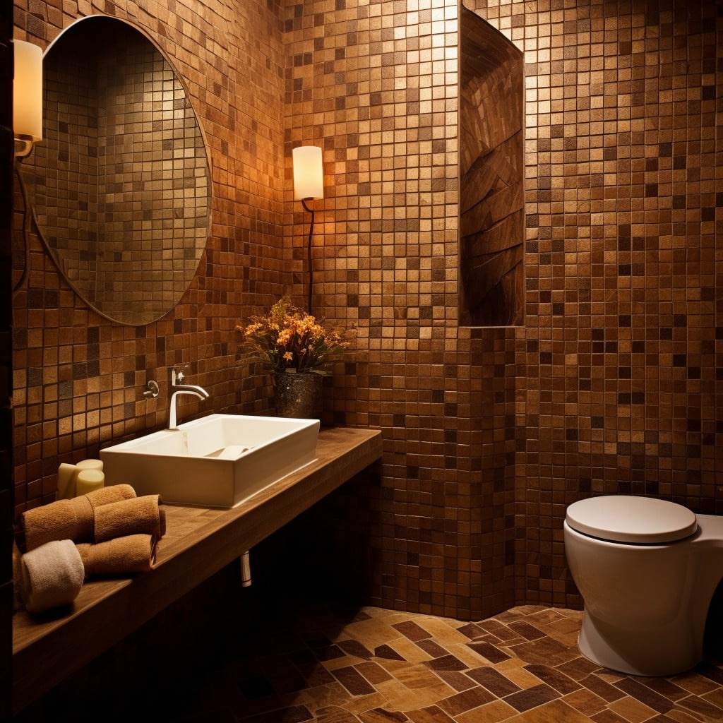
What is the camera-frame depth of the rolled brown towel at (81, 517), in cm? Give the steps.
Edges: (21, 529), (136, 496)
Real size across the line of sight ≈ 23.7 cm
Size in pixels = √((136 - 21)² + (529 - 496)²) = 120 px
Focal length ≈ 670 px
Distance from the camera = focal length · real size / size in pixels = 670 · 23.7 / 120 = 132.3 cm
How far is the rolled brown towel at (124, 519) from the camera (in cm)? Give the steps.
Edges: (93, 520), (161, 518)
Real size across the line of sight ≈ 13.9 cm
Size in pixels = √((161 - 93)² + (520 - 518)²) = 68 px
Distance from the camera = focal length · real size / size in pixels = 670 · 13.9 / 68 = 137.0 cm
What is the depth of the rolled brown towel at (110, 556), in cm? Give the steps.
Edges: (82, 562), (155, 550)
Real size across the line of sight ≈ 14.2 cm
Size in pixels = √((155 - 82)² + (562 - 550)²) = 74 px
Distance from the camera = focal length · real size / size in pixels = 670 · 14.2 / 74 = 128.6 cm
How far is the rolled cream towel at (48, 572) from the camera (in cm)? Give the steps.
Edges: (51, 541), (51, 610)
Real size across the line of sight ≈ 11.6 cm
Size in pixels = 610 - 541 = 69 px
Distance from the camera = focal length · real size / size in pixels = 670 · 11.6 / 69 = 112.6 cm
